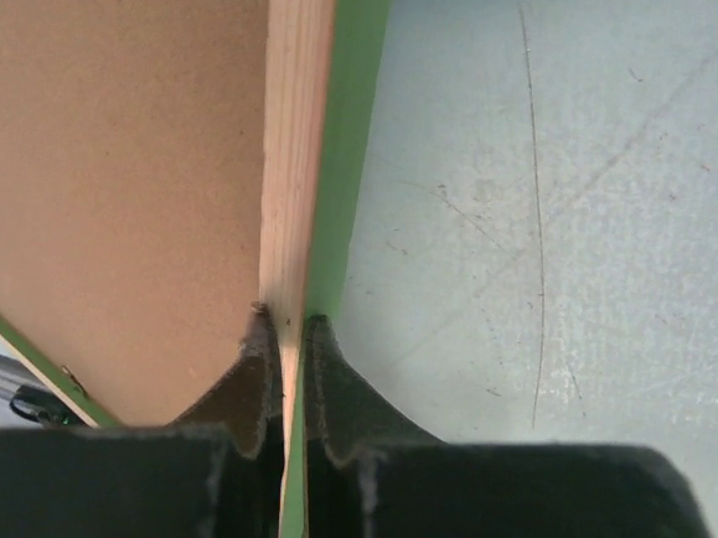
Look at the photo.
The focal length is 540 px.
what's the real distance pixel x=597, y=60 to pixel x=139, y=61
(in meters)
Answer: 0.129m
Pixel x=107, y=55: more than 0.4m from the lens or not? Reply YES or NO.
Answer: NO
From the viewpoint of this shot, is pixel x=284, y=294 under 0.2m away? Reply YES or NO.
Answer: YES
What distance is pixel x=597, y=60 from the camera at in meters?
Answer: 0.159m
